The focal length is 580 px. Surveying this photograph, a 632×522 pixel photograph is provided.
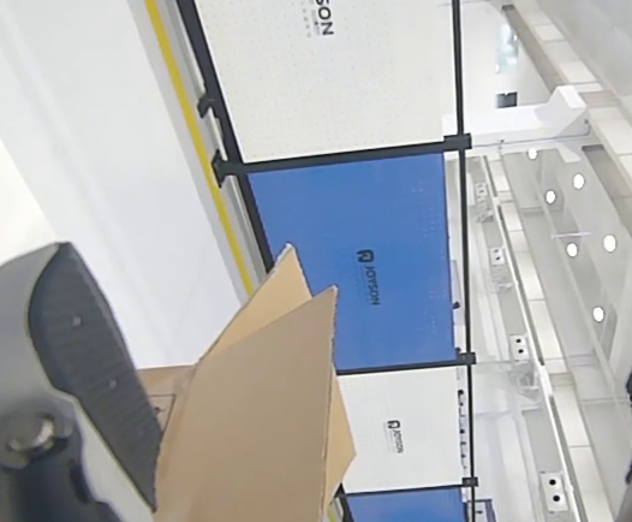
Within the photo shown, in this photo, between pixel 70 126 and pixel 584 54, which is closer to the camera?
pixel 70 126

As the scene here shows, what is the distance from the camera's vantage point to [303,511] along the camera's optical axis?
235 mm

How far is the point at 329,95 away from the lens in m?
2.464

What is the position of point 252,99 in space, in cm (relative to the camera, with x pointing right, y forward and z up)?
(-26.7, 251.8, 70.1)

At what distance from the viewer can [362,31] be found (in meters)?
2.274

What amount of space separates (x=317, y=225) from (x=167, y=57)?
105.0 cm

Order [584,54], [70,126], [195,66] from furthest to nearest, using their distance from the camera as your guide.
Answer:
[584,54] → [195,66] → [70,126]

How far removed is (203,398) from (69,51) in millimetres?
1618

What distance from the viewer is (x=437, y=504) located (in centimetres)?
447.8

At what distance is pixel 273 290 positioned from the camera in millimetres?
438

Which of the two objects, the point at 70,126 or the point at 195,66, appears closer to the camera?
the point at 70,126

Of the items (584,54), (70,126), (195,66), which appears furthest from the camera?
(584,54)

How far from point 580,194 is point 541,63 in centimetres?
222.2

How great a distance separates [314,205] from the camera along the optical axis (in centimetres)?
282.9

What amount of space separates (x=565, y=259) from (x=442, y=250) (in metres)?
7.166

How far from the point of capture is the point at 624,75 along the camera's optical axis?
8247 millimetres

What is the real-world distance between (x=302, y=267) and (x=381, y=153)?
0.797 metres

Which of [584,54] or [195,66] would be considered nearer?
[195,66]

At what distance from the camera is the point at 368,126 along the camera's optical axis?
2533mm

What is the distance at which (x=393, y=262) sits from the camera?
2995mm

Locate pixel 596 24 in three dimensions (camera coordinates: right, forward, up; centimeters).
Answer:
(450.1, 878.5, 382.0)

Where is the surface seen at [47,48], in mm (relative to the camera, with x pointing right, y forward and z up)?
(-717, 1587, 568)

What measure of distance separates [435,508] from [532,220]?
6155 millimetres
